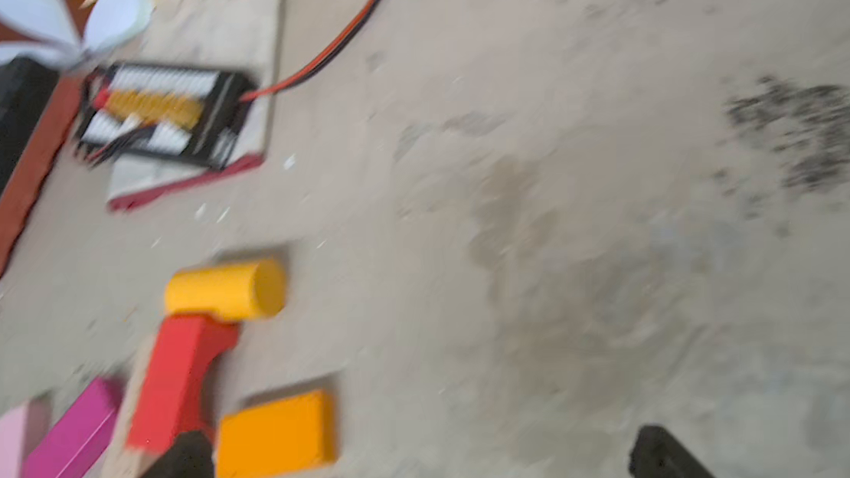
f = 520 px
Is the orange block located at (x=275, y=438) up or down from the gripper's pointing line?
Down.
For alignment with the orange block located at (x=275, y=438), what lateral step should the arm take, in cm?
Left 6.5 cm.
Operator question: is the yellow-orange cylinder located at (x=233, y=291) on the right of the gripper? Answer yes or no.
No.
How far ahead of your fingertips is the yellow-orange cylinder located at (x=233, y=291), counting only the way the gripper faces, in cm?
15.4 cm.
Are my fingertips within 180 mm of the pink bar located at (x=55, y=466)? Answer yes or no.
No.
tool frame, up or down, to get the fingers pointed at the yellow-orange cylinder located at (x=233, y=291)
Down.
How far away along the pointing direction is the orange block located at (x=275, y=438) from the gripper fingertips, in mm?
100 mm.
